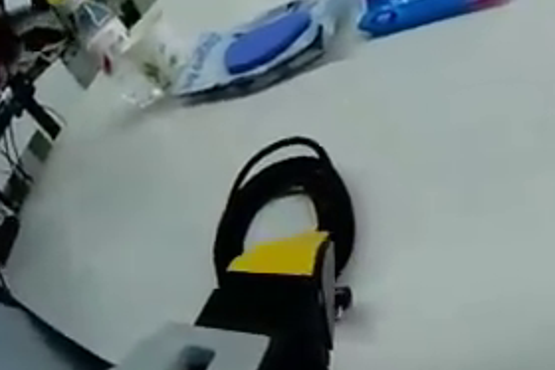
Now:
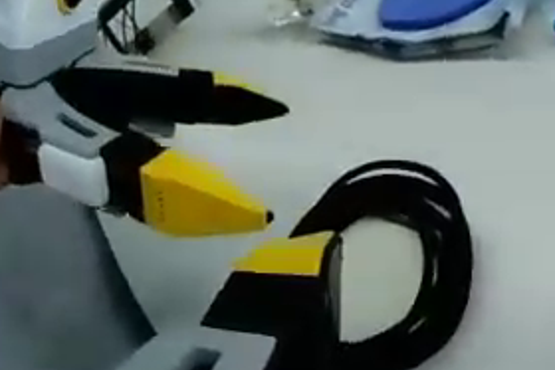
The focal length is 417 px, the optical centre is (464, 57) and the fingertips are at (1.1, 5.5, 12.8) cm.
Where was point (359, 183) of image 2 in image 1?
[255, 178]
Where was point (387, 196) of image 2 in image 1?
[281, 177]
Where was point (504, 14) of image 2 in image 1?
[319, 30]
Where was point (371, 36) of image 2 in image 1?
[225, 82]
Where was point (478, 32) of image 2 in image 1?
[305, 49]
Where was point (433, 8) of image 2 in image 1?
[267, 45]
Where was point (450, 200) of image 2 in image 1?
[327, 165]
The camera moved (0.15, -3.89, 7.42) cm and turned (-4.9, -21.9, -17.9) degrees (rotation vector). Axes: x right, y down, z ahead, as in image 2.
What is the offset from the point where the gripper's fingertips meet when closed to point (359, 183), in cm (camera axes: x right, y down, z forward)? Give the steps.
Match in image 1: (255, 178)
Lens distortion: noticeable, but triangulation still works here
With the camera's turn undone = (255, 178) rotated by (4.9, 21.9, 17.9) degrees = (411, 91)
Disparity in y = 91 - 183 = -92 px
Pixels from centre = 91 - 57 = 34 px
Depth = (focal length * move down - pixels from centre * move ahead) / disparity = (417 * (-3.89) - 34 * 7.42) / (-92) = (-1622.13 - 252.28) / (-92) = -1874.41 / (-92) = 20.4 cm
Right of the camera: about -5.4 cm
Down from the camera: about 6.5 cm
From the fingertips = (right, down, depth) - fingertips = (-5.4, 6.5, 20.4) - (1.1, 5.5, 12.8) = (-6.5, 1.0, 7.6) cm
Between the fingers? no
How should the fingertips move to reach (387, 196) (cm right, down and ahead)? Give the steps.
Match in image 1: (281, 177)
Lens distortion: noticeable, but triangulation still works here
With the camera's turn undone = (281, 177) rotated by (4.9, 21.9, 17.9) degrees = (431, 98)
Disparity in y = 98 - 196 = -98 px
Pixels from centre = 98 - 57 = 41 px
Depth = (focal length * move down - pixels from centre * move ahead) / disparity = (417 * (-3.89) - 41 * 7.42) / (-98) = (-1622.13 - 304.22) / (-98) = -1926.35 / (-98) = 19.7 cm
Right of the camera: about -3.8 cm
Down from the camera: about 6.9 cm
From the fingertips = (right, down, depth) - fingertips = (-3.8, 6.9, 19.7) - (1.1, 5.5, 12.8) = (-4.9, 1.4, 6.9) cm
Between the fingers? no
